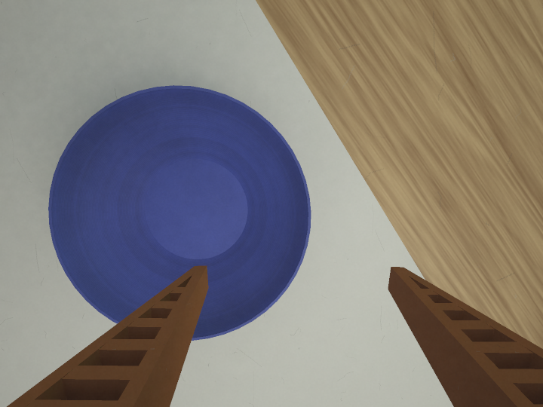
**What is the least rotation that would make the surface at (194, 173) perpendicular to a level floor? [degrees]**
90

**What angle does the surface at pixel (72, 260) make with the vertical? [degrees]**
28

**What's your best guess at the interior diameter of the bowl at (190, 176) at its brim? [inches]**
5.0

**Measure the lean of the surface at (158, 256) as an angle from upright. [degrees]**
49

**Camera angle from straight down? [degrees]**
7

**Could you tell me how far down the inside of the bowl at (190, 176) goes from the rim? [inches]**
1.4

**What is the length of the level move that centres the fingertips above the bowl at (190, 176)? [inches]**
2.2

